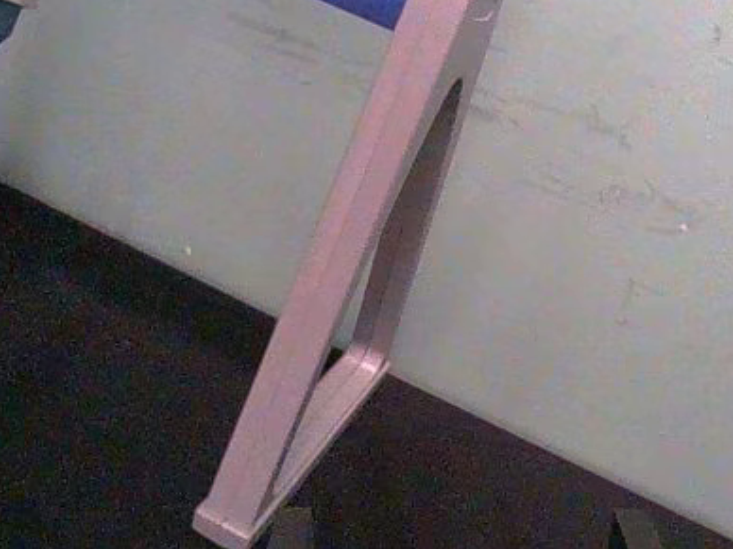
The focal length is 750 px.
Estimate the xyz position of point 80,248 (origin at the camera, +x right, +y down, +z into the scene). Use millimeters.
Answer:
(-172, -16, 465)

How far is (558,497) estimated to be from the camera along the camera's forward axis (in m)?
0.39

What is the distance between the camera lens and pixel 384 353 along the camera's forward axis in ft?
1.37

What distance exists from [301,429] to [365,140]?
159mm

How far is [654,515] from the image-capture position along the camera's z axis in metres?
0.40

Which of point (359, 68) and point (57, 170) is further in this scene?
point (57, 170)

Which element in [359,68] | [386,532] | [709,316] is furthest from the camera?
[359,68]

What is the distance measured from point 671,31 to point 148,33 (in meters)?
0.29

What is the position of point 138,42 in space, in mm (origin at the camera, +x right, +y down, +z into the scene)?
(-132, -135, 448)

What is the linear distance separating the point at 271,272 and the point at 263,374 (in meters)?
0.18

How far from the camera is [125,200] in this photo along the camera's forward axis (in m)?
0.49

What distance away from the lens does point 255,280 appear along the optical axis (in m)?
0.47

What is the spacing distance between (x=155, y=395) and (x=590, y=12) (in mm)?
281

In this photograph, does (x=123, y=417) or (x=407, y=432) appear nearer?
(x=123, y=417)

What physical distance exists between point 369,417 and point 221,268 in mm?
146

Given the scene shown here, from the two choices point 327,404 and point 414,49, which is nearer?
point 414,49

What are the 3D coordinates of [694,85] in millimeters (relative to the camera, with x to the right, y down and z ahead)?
(159, -92, 352)

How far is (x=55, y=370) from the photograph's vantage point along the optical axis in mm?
362

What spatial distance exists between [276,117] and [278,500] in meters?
0.22

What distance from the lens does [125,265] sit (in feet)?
1.52

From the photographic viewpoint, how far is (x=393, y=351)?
17.52 inches

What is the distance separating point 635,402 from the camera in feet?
1.33

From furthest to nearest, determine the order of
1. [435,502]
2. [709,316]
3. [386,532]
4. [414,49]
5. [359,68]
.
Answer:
[359,68] > [709,316] > [435,502] > [386,532] > [414,49]
